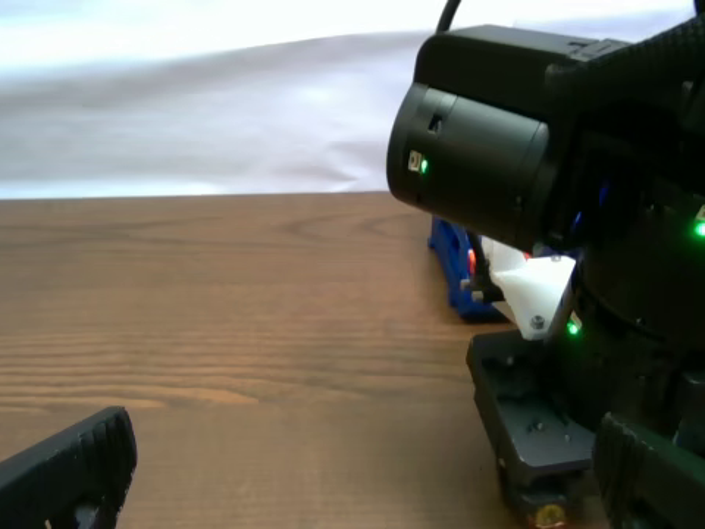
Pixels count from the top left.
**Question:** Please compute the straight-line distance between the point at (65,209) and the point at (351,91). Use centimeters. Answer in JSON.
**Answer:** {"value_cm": 37.7}

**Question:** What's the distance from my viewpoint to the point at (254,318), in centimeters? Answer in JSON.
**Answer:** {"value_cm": 40.0}

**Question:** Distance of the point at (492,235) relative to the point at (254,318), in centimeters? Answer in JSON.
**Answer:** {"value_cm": 27.9}

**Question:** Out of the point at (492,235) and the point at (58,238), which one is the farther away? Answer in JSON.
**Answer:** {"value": "point at (58,238)"}

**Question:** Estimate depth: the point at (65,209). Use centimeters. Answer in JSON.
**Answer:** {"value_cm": 58.2}

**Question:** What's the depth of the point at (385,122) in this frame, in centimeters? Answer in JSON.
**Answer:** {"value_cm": 57.5}

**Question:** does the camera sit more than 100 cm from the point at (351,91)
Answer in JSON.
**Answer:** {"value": false}

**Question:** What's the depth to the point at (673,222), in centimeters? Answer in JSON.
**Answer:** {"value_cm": 13.0}

